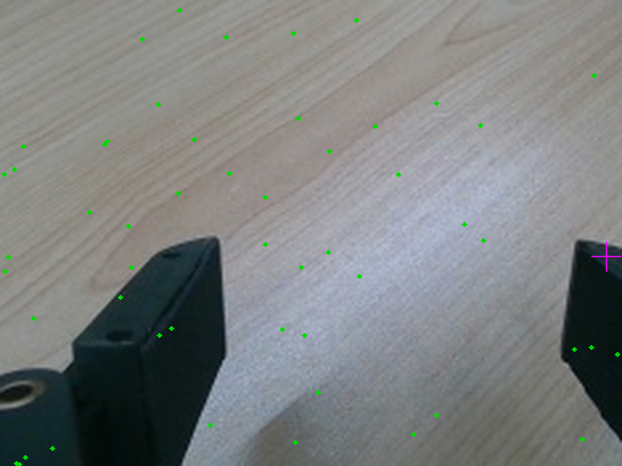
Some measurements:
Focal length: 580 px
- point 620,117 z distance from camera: 15.8 centimetres
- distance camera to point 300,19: 20.0 centimetres
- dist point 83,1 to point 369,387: 18.2 centimetres
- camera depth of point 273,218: 14.9 centimetres
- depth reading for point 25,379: 6.9 centimetres
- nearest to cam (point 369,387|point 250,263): point 369,387
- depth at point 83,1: 21.9 centimetres
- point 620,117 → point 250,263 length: 11.1 centimetres
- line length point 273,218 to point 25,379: 8.7 centimetres
